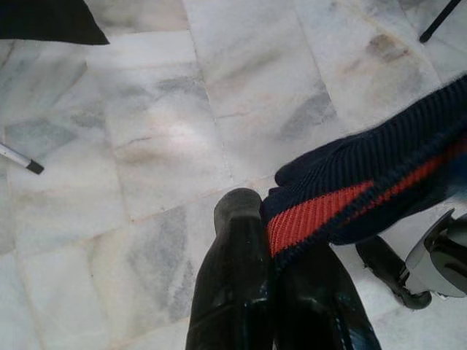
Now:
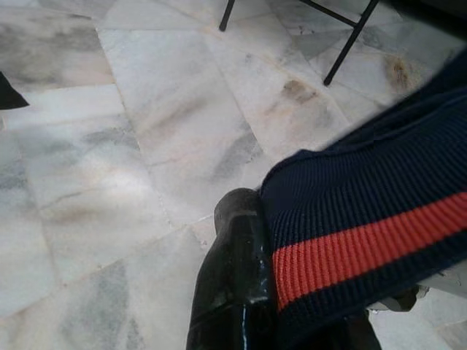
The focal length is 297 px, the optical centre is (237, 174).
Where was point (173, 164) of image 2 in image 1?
[240, 118]
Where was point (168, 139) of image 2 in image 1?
[237, 92]
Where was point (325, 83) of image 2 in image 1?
[422, 40]
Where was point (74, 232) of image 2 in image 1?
[142, 174]
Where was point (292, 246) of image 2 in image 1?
on the gripper
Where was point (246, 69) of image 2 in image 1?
[328, 20]
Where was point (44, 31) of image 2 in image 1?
out of view
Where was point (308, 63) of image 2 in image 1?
[404, 13]
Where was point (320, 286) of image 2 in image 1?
on the gripper
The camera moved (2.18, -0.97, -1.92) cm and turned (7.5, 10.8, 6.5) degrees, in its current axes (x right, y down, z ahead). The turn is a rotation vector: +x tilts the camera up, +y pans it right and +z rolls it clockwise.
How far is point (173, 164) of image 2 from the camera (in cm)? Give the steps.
Same point in image 1: (240, 118)
Lens distortion: small
With the camera's turn undone = (240, 118) rotated by (-7.5, -10.8, -6.5) degrees = (180, 160)
Disparity in x = 180 - 173 = 7 px, too small to triangulate
Depth ~ 82.3 cm
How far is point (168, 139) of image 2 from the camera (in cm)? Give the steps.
Same point in image 1: (237, 92)
Lens distortion: small
With the camera's turn undone = (237, 92) rotated by (-7.5, -10.8, -6.5) degrees = (174, 135)
Disparity in x = 174 - 168 = 6 px, too small to triangulate
Depth ~ 85.1 cm
